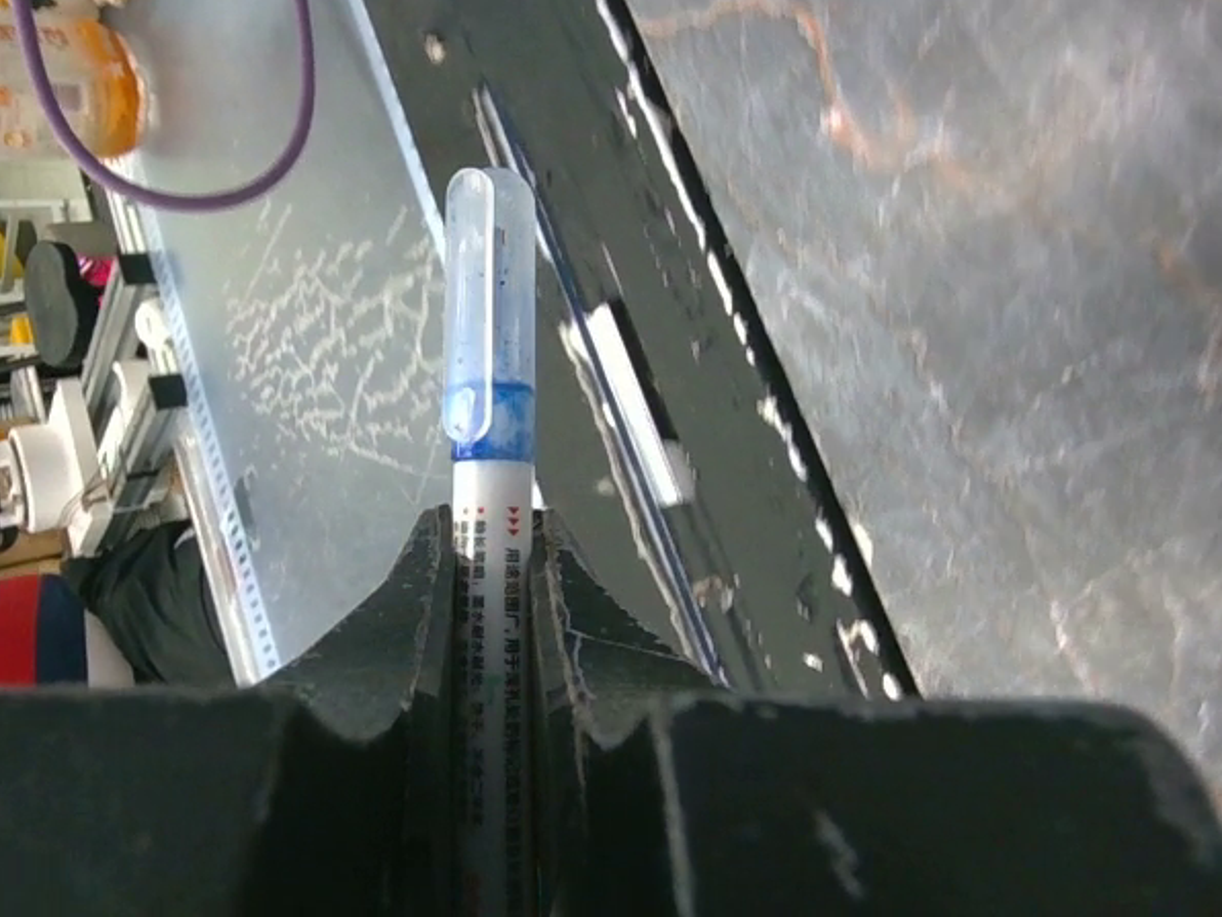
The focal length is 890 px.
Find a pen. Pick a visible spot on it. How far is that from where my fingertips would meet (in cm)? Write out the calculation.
Where the fingertips would meet: pixel (498, 527), depth ≈ 15.0 cm
Pen: pixel (491, 204), depth ≈ 12.8 cm
Forward = object depth − fingertip depth = 12.8 − 15.0 = -2.2 cm
Right of the fingertips ≈ -0.1 cm
Down from the fingertips ≈ -4.9 cm
Straight-line distance = √(forward² + right² + down²) = √((-2.2)² + (-0.1)² + (-4.9)²) = 5.4 cm
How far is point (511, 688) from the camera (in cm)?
11.5
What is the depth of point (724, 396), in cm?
26.5
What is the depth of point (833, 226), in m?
0.227
